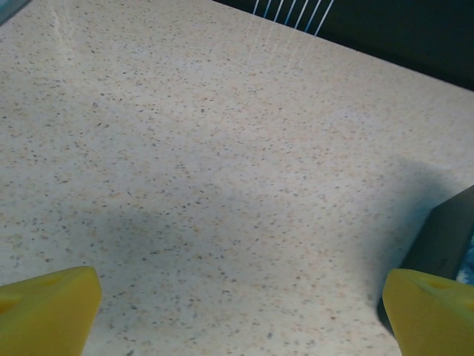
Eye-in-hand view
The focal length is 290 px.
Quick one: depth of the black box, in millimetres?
226 millimetres
